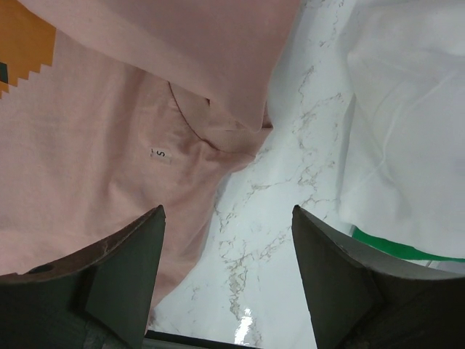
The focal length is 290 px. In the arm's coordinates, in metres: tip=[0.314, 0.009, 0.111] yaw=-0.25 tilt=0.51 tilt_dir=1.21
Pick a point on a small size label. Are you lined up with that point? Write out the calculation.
Small size label: pixel (158, 155)
Spot straight below the gripper: (222, 167)
Offset right in the image ≈ -0.050 m
Offset up in the image ≈ 0.007 m
Image right, in the arm's axes = (cos(yaw), sin(yaw)) = (cos(-0.25), sin(-0.25)) = (0.969, -0.247)
Image up, in the arm's axes = (-sin(yaw), cos(yaw)) = (0.247, 0.969)
Move = offset right × image right + offset up × image up = -0.050 × (0.969, -0.247) + 0.007 × (0.247, 0.969) = (-0.047, 0.019) m
Target = tip + move = (0.314, 0.009) + (-0.047, 0.019) = (0.267, 0.028) m
Distance to move = √((-0.047)² + 0.019²) = 0.051 m
Lined up (within 0.02 m)? 0.051 ≥ 0.02, so no
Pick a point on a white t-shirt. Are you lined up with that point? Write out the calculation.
White t-shirt: pixel (407, 145)
Spot straight below the gripper: (222, 167)
Offset right in the image ≈ 0.123 m
Offset up in the image ≈ 0.023 m
Image right, in the arm's axes = (cos(yaw), sin(yaw)) = (cos(-0.25), sin(-0.25)) = (0.969, -0.247)
Image up, in the arm's axes = (-sin(yaw), cos(yaw)) = (0.247, 0.969)
Move = offset right × image right + offset up × image up = 0.123 × (0.969, -0.247) + 0.023 × (0.247, 0.969) = (0.125, -0.008) m
Target = tip + move = (0.314, 0.009) + (0.125, -0.008) = (0.439, 0.001) m
Distance to move = √(0.125² + (-0.008)²) = 0.125 m
Lined up (within 0.02 m)? 0.125 ≥ 0.02, so no
